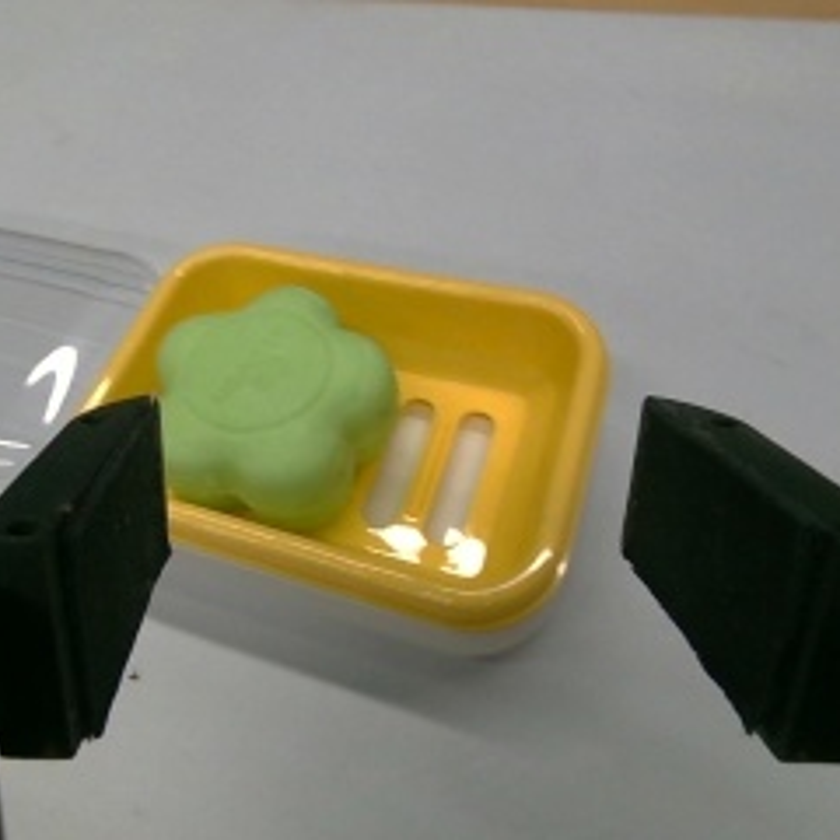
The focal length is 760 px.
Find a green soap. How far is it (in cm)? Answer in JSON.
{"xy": [274, 404], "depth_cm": 18.4}
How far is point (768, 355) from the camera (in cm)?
22.5
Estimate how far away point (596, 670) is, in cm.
18.3
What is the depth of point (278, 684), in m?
0.193
